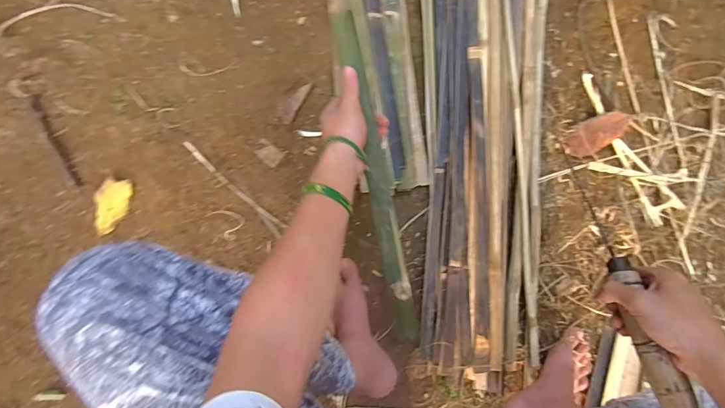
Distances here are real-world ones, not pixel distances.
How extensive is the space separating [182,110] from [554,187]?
72.6 centimetres

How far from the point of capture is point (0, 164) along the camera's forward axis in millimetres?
755

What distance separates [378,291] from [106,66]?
2.170 ft

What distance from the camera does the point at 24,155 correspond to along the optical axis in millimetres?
754

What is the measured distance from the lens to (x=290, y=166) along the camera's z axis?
75.8cm

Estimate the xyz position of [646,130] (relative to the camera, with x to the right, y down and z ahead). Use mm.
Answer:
(564, -145, 765)

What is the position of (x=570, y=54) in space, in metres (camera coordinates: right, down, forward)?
(0.422, -0.303, 0.790)

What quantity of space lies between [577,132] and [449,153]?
10.63 inches

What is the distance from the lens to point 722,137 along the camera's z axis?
2.561 feet

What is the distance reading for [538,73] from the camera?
0.768 m

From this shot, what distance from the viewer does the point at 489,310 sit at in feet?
2.312

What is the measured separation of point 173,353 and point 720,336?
0.492 m

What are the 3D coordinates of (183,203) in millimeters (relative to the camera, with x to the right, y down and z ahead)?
(-319, -2, 739)

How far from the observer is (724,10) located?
0.800 metres

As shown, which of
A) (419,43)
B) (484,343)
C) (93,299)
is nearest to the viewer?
(93,299)

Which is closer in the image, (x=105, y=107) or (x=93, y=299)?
(x=93, y=299)

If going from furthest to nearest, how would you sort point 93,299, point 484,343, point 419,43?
1. point 419,43
2. point 484,343
3. point 93,299

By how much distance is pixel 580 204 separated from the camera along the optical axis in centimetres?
77.0

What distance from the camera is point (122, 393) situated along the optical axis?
0.365 metres

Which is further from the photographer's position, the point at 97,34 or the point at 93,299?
the point at 97,34

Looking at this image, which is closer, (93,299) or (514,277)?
(93,299)

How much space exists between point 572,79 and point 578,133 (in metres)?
0.111

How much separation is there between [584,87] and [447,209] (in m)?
0.375
